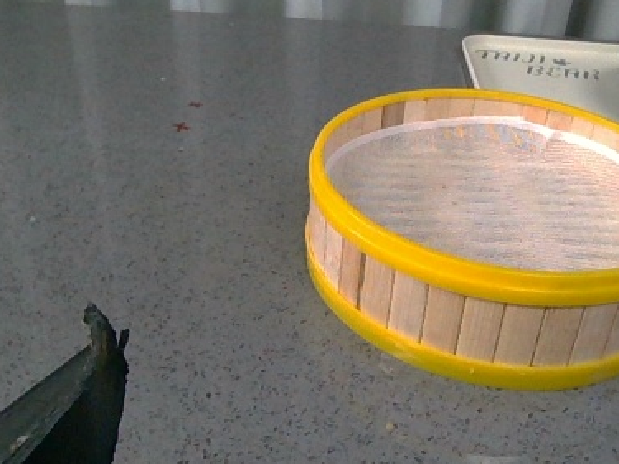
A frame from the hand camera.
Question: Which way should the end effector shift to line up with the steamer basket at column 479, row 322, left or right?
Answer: It's right for the steamer basket at column 479, row 322.

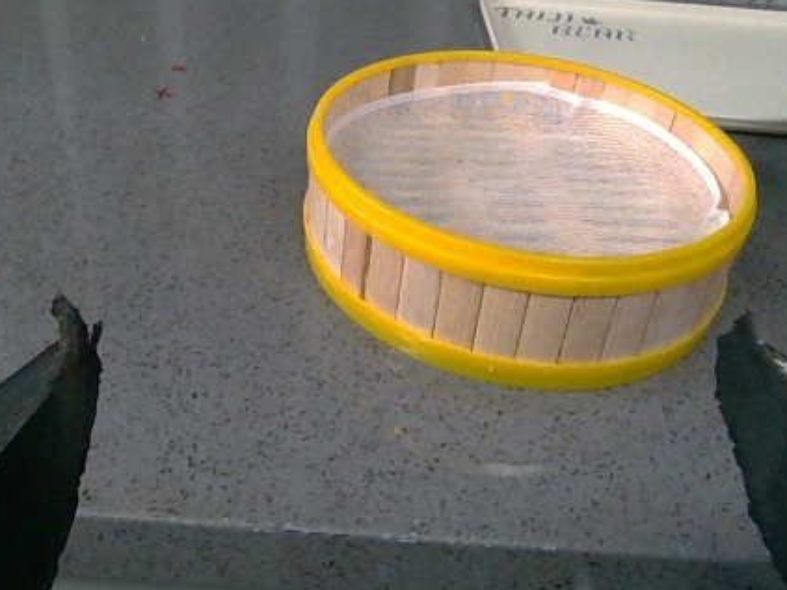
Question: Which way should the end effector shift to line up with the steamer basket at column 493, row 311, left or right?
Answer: It's right for the steamer basket at column 493, row 311.

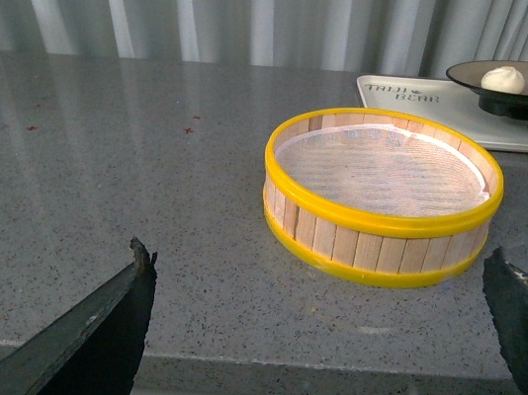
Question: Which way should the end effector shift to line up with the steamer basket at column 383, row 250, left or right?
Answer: It's right for the steamer basket at column 383, row 250.

